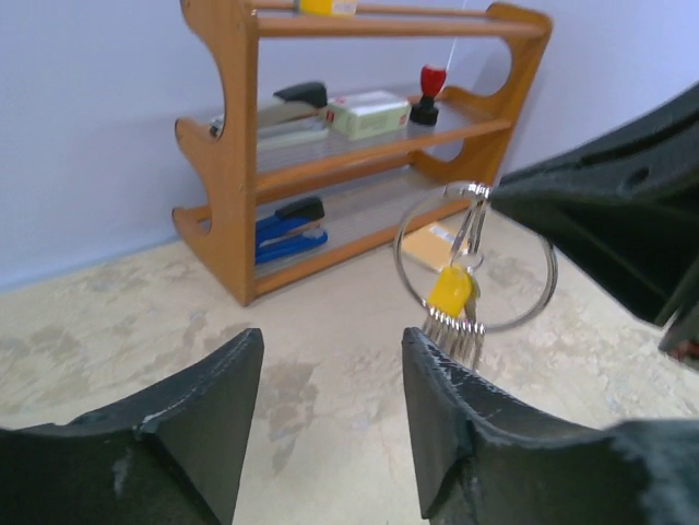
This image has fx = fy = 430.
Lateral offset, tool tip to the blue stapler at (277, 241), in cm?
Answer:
left 9.0
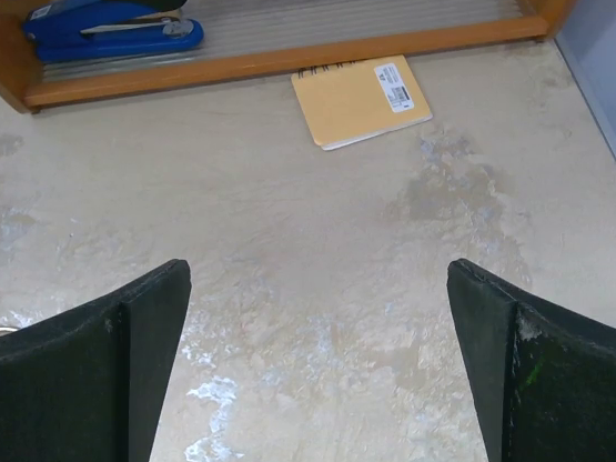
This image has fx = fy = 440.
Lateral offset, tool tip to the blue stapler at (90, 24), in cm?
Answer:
left 20.3
